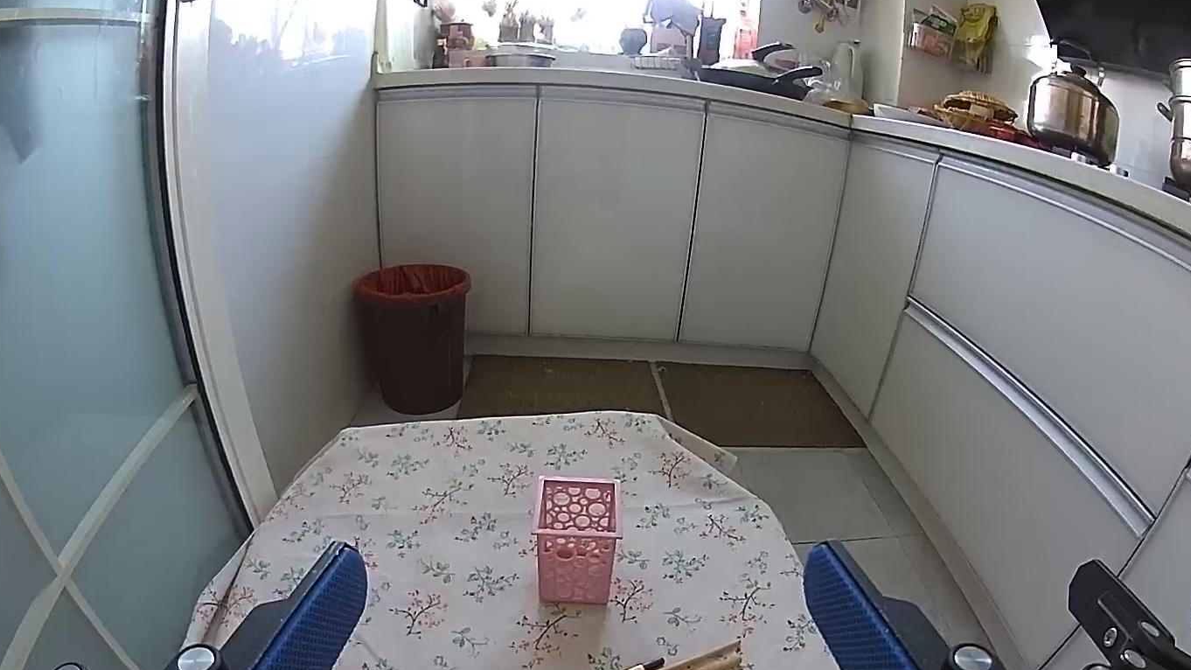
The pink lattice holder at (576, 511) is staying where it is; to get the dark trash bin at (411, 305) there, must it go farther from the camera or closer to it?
Closer
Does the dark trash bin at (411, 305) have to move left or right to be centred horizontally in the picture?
Right
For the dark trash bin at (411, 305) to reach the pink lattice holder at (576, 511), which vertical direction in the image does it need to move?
Down
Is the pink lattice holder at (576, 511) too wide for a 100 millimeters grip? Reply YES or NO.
NO
